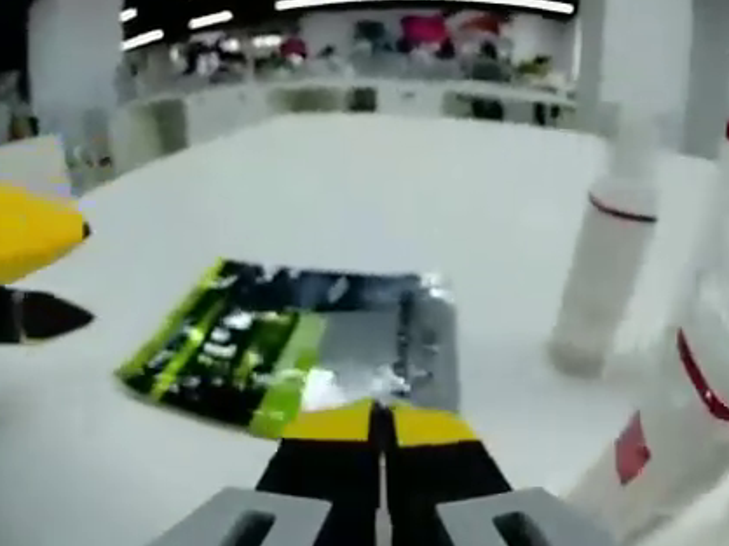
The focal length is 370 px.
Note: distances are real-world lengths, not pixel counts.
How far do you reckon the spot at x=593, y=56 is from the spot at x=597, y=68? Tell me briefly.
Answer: Looks like 0.14 meters.
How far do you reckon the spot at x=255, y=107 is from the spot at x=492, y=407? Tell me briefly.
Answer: Looks like 2.57 meters.
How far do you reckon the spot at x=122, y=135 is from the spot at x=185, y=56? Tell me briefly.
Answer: Looks like 1.45 meters.
